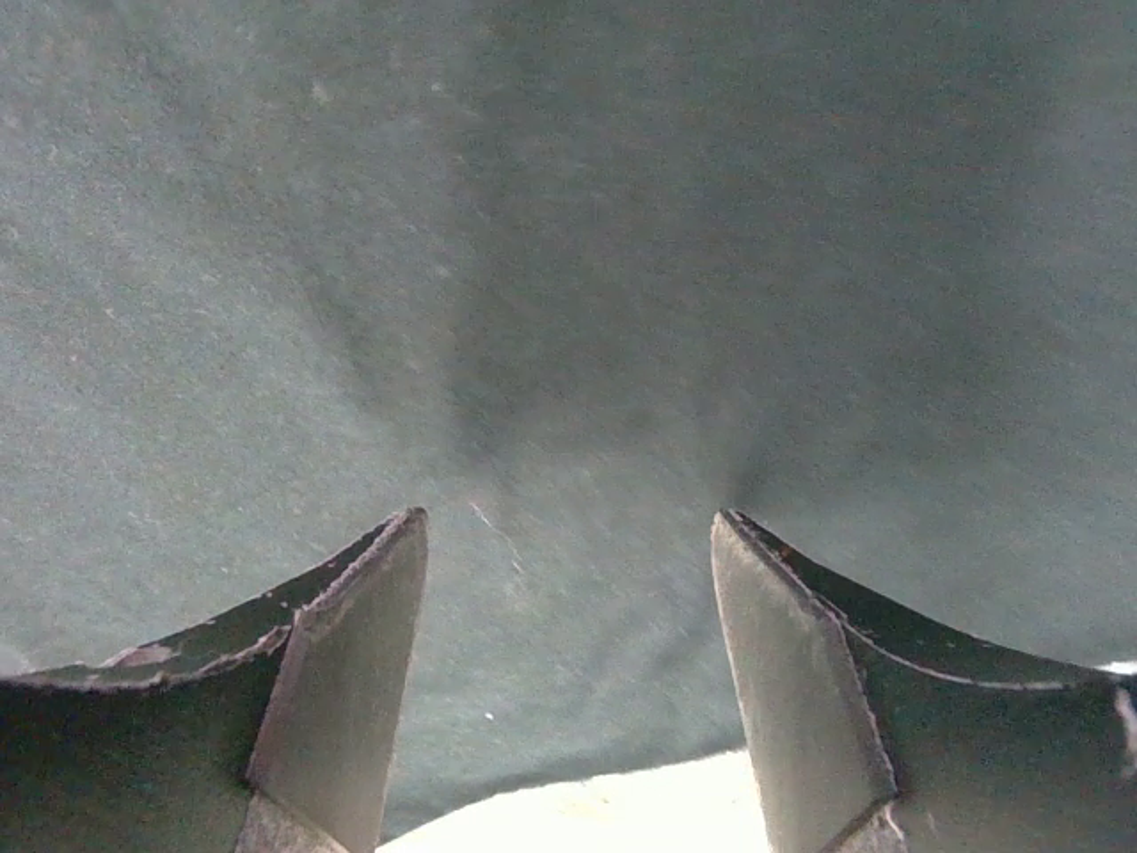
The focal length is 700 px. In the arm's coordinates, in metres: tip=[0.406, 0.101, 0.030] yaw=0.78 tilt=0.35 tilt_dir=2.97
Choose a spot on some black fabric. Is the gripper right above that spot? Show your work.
Black fabric: at (565, 276)
Going straight down, the gripper lands at: (583, 477)
Offset right in the image ≈ -0.002 m
Offset up in the image ≈ 0.050 m
Image right, in the arm's axes = (cos(yaw), sin(yaw)) = (cos(0.78), sin(0.78)) = (0.711, 0.703)
Image up, in the arm's axes = (-sin(yaw), cos(yaw)) = (-0.703, 0.711)
Move = offset right · image right + offset up · image up = -0.002 · (0.711, 0.703) + 0.050 · (-0.703, 0.711) = (-0.037, 0.034) m
New position = tip + move = (0.406, 0.101) + (-0.037, 0.034) = (0.369, 0.135) m
Distance to move = √((-0.037)² + 0.034²) = 0.050 m
Lined up (within 0.02 m)? 0.050 ≥ 0.02, so no
